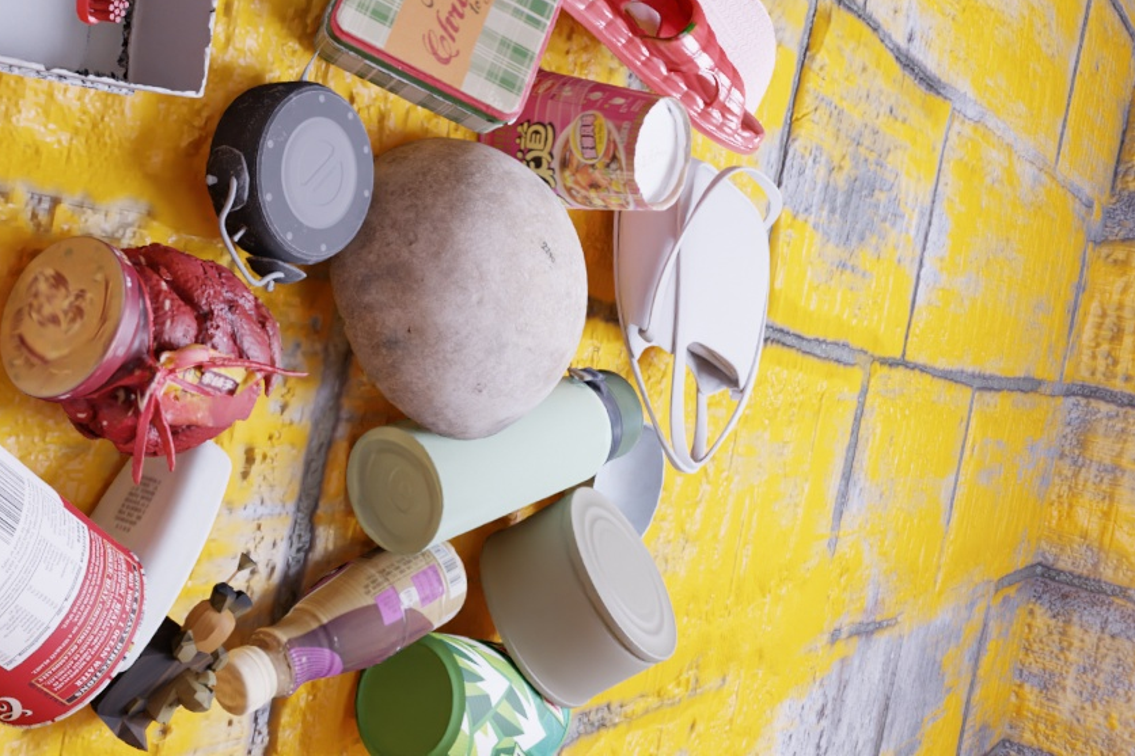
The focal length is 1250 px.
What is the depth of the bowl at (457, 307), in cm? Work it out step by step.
Edge pixels: (457, 138), (457, 439)
Actual size parallel to the image plane ≈ 17.1 cm
Size in the image = 439 - 138 = 301 px
Depth = focal length * actual size / size in the image = 1250 * 17.1 / 301 = 71.0 cm
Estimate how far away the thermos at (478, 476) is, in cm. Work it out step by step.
Edge pixels: (351, 508), (637, 396)
Actual size parallel to the image plane ≈ 19.7 cm
Size in the image = sqrt((637 - 351)^2 + (508 - 396)^2) = 307 px
Depth = focal length * actual size / size in the image = 1250 * 19.7 / 307 = 80.2 cm
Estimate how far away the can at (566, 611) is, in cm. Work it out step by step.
Edge pixels: (532, 514), (623, 681)
Actual size parallel to the image plane ≈ 12.7 cm
Size in the image = sqrt((623 - 532)^2 + (681 - 514)^2) = 190 px
Depth = focal length * actual size / size in the image = 1250 * 12.7 / 190 = 83.6 cm
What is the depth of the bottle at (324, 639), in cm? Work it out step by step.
Edge pixels: (215, 697), (460, 557)
Actual size parallel to the image plane ≈ 16.0 cm
Size in the image = sqrt((460 - 215)^2 + (697 - 557)^2) = 282 px
Depth = focal length * actual size / size in the image = 1250 * 16.0 / 282 = 70.9 cm
